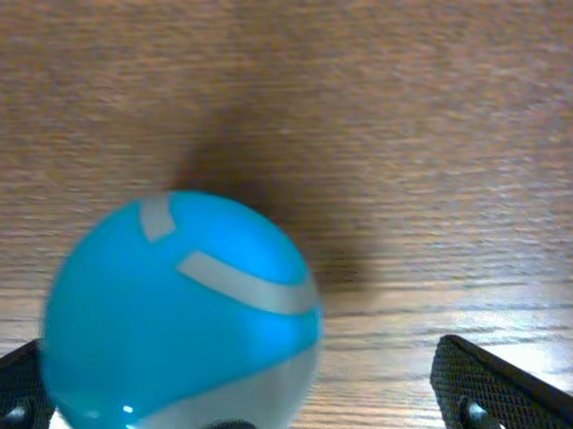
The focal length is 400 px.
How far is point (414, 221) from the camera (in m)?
0.115
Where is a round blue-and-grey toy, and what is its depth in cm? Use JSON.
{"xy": [181, 323], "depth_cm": 7.7}
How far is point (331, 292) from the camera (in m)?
0.119
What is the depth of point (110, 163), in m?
0.122
